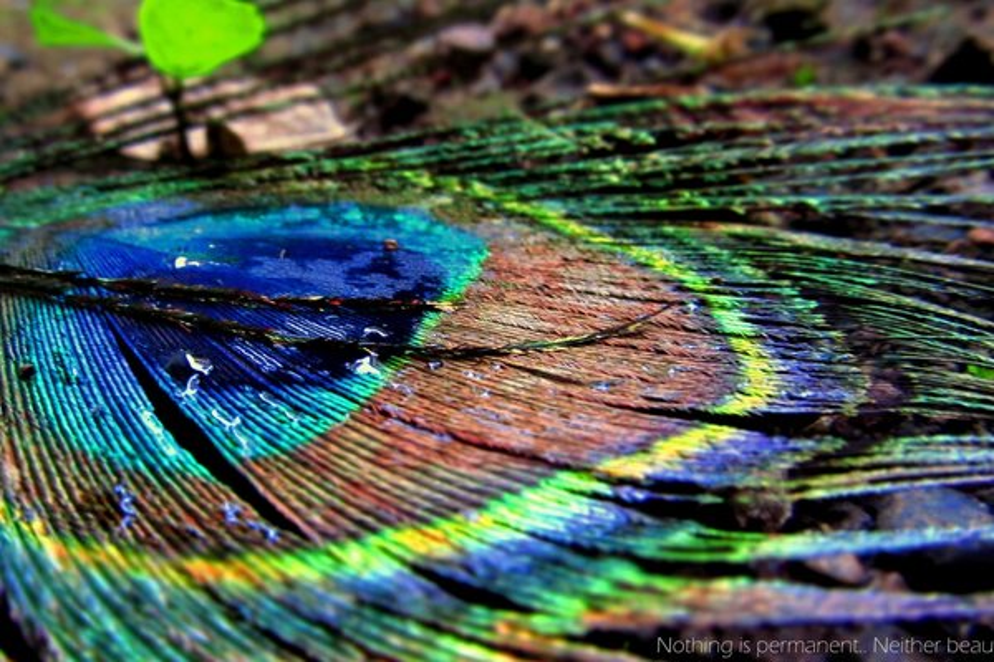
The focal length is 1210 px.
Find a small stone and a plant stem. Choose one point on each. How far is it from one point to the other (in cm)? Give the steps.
Small stone: pixel (224, 118), depth ≈ 9.8 cm
Plant stem: pixel (179, 116), depth ≈ 9.2 cm
Difference across the image ≈ 0.2 cm
Depth difference = 9.8 - 9.2 = 0.6 cm
Distance = √(difference across the image² + depth difference²) = √(0.2² + 0.6²) = 0.6 cm
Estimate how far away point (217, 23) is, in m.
0.086
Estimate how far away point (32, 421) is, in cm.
6.3
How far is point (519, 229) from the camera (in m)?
0.078
